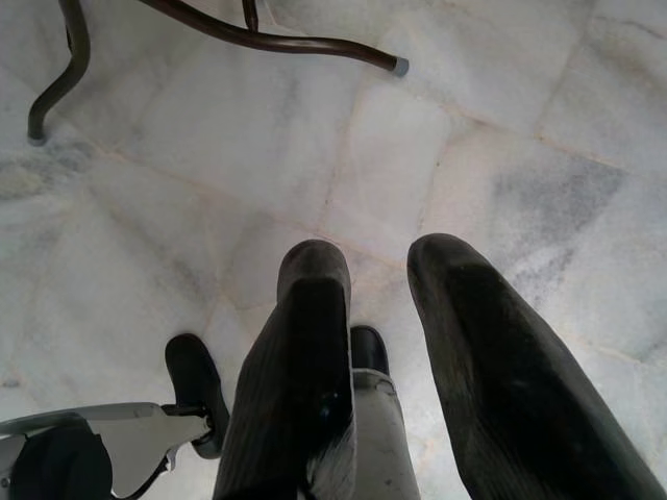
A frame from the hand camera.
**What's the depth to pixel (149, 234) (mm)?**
688 mm

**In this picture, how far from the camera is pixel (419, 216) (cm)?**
64.4 cm

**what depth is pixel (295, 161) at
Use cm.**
67.0 cm

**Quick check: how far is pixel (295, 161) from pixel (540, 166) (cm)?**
37.4 cm

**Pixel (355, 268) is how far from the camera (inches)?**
25.6 in

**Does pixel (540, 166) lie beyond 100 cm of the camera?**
no

